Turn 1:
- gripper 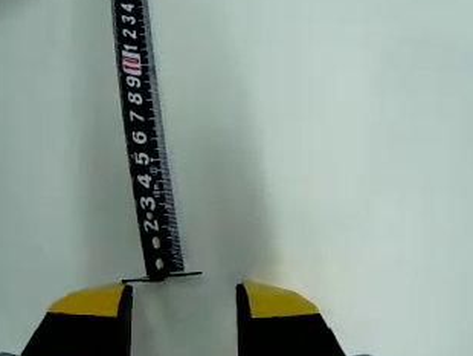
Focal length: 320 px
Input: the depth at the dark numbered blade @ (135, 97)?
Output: 14.7 cm.
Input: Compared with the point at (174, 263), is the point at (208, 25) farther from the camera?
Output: Yep.
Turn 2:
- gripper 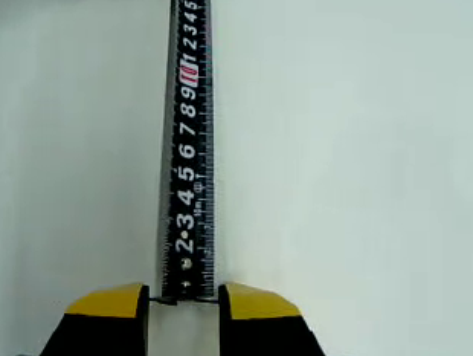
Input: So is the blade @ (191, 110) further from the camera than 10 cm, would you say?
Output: Yep.
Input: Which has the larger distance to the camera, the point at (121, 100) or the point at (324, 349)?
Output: The point at (121, 100).
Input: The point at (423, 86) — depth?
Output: 16.9 cm.
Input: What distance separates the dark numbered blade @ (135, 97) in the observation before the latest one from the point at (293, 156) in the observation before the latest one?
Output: 8.0 cm.
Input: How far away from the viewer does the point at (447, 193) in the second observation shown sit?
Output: 15.3 cm.
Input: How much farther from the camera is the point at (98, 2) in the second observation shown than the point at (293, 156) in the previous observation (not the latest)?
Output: 3.2 cm.
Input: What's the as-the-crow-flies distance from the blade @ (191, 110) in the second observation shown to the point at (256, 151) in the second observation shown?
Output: 3.7 cm.
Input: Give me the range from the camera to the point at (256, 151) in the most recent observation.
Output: 15.4 cm.
